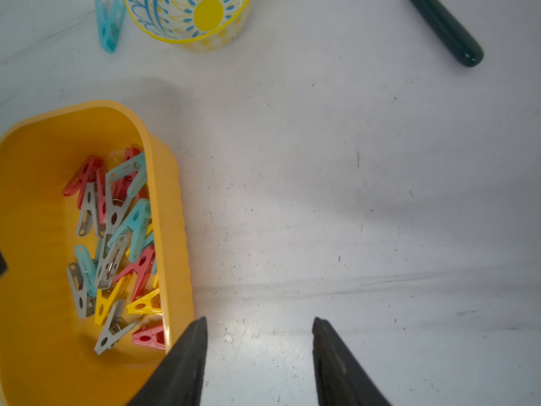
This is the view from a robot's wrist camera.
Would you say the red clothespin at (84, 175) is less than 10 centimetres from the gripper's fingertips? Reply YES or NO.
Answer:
NO
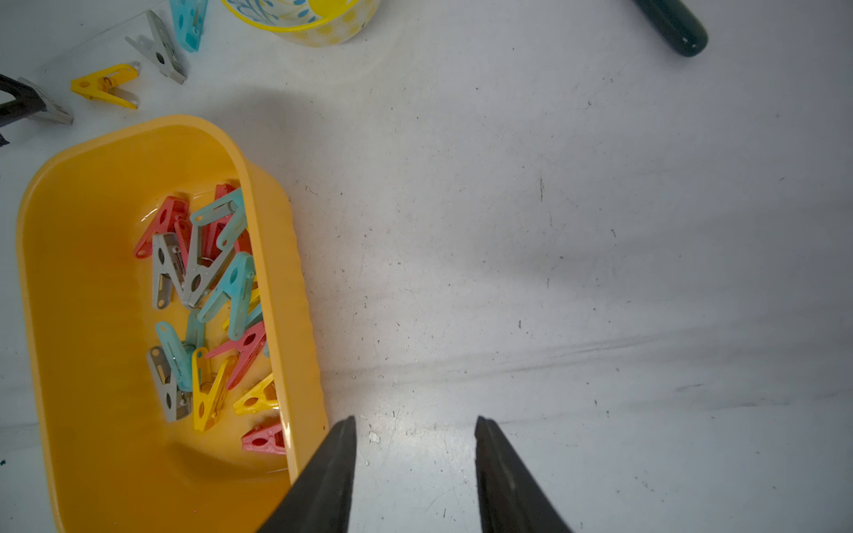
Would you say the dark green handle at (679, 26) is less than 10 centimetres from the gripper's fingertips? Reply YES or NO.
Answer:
NO
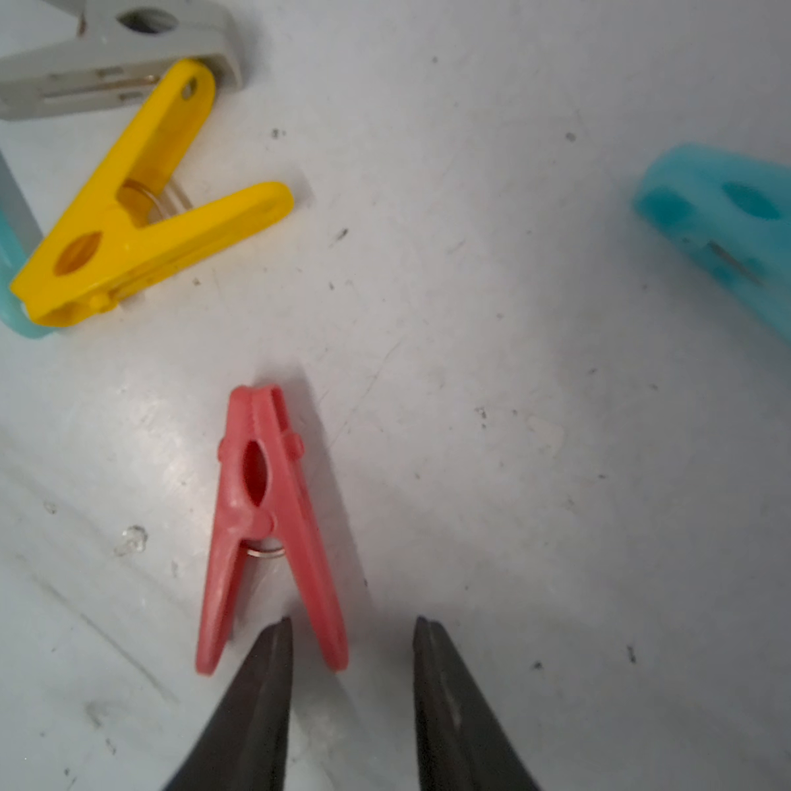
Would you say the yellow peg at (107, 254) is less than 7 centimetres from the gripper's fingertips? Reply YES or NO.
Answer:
NO
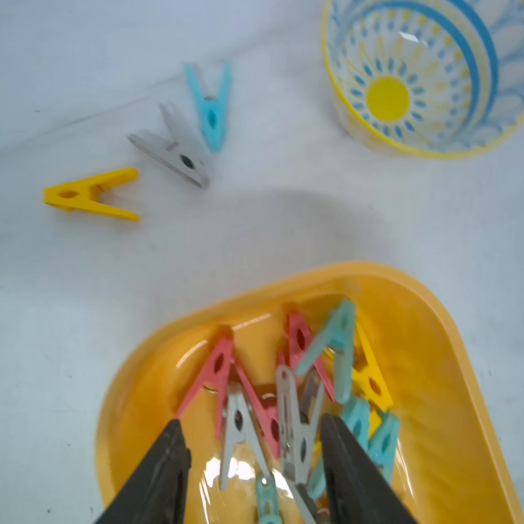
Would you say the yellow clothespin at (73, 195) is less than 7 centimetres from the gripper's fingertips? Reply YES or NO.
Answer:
NO
